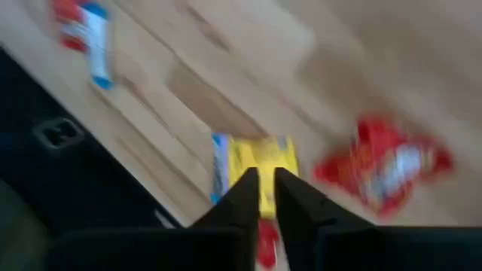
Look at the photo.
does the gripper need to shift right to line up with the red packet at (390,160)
Yes.
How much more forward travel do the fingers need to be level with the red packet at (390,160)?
Approx. 1.9 inches.
